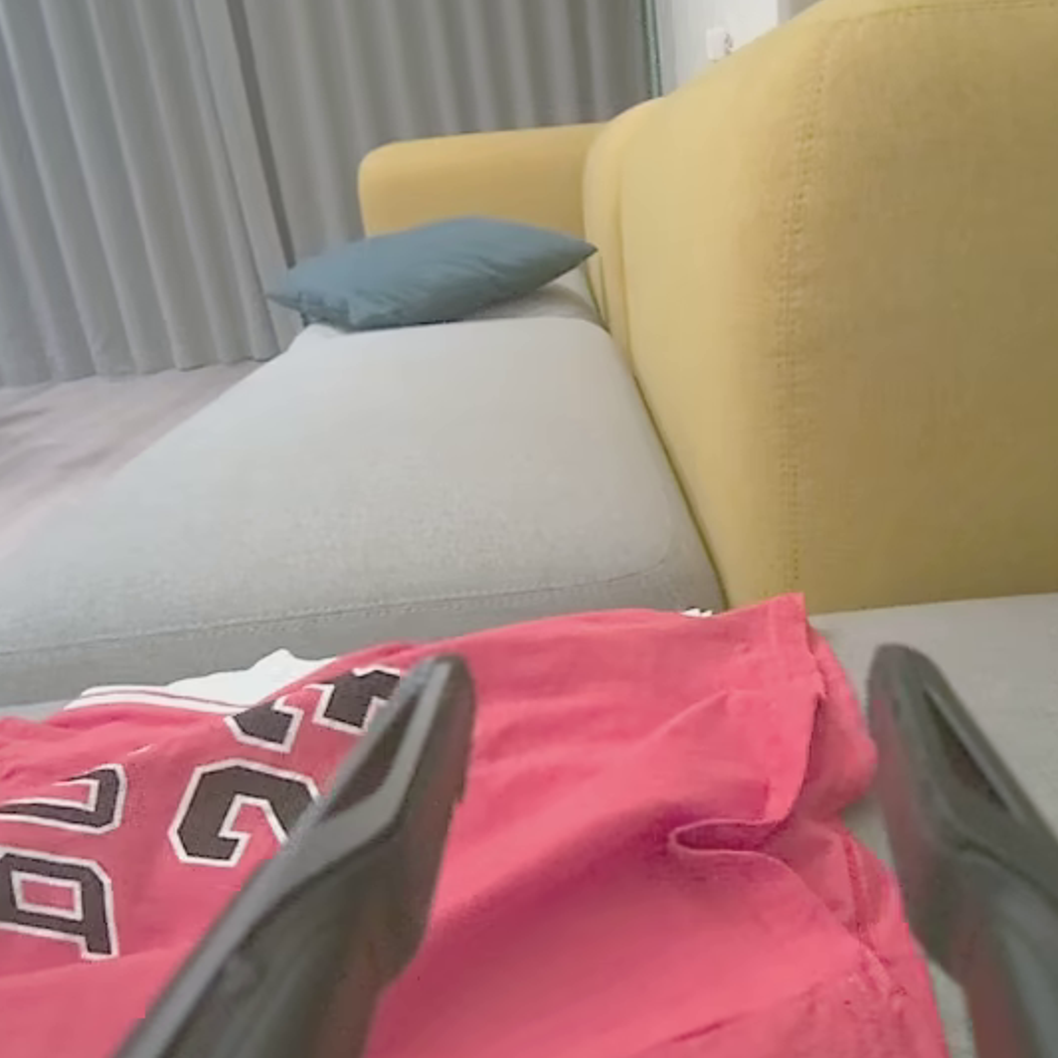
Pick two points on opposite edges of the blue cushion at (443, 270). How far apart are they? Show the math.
Real span ≈ 52.7 cm
Opposite edges: (292, 307), (576, 238)
Span in pixels = √((576 - 292)² + (307 - 238)²) = 292 px
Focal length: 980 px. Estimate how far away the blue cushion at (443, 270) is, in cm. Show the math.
Depth = focal length · real span / span in pixels = 980 · 52.7 / 292 = 176.9 cm
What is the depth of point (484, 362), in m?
1.219
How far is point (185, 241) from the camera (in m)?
3.457
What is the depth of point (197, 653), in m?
0.631
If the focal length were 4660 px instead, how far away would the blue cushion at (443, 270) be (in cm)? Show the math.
Depth = focal length · real span / span in pixels = 4660 · 52.7 / 292 = 841.0 cm
